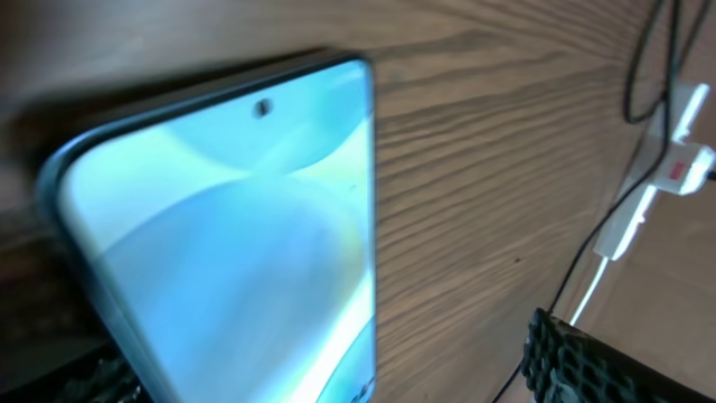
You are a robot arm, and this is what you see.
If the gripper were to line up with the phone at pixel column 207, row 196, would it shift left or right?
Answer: The phone at pixel column 207, row 196? left.
